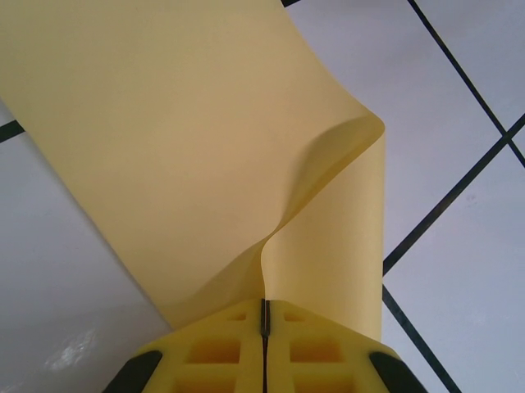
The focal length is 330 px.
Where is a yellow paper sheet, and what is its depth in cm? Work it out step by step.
Position in the image: (190, 120)
Endpoints: (54, 169), (383, 169)
Size in pixels = 383 - 54 = 329 px
Real size ≈ 10.6 cm
Distance from the camera = focal length · real size / size in pixels = 330 · 10.6 / 329 = 10.6 cm
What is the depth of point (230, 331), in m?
0.072
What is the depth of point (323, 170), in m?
0.112
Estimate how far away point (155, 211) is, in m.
0.093
